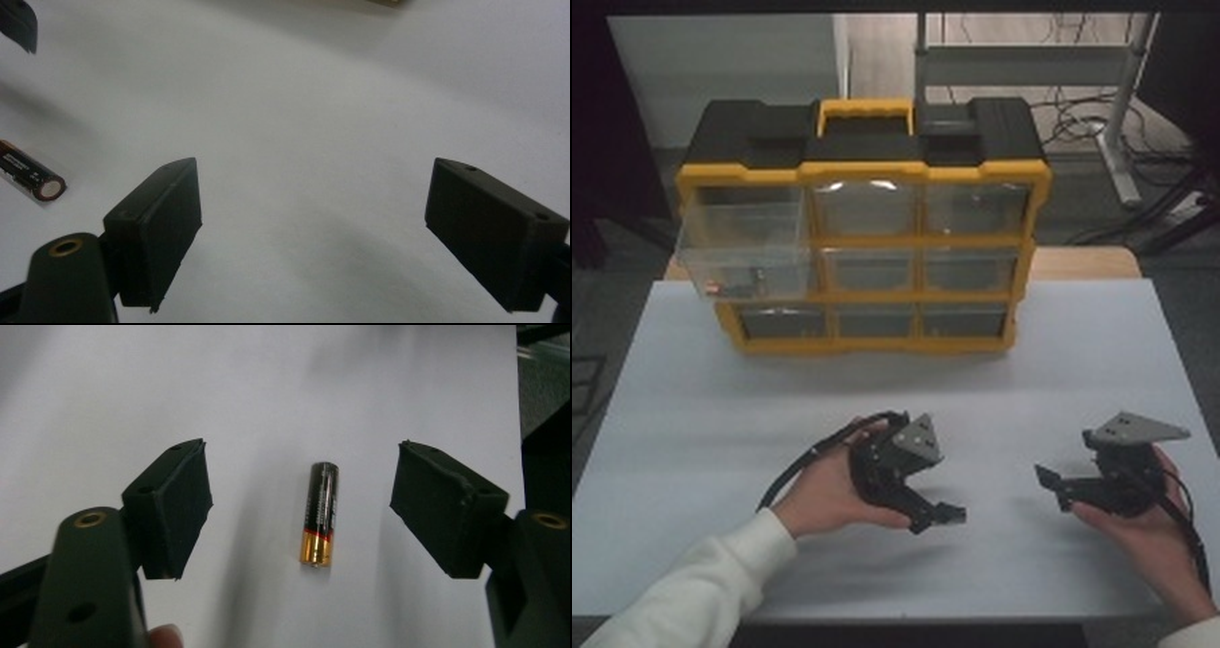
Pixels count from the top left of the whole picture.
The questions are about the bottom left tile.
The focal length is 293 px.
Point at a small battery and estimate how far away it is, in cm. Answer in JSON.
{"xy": [320, 513], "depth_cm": 13.4}
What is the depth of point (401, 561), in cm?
14.4
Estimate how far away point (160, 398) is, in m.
0.17
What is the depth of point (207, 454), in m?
0.15
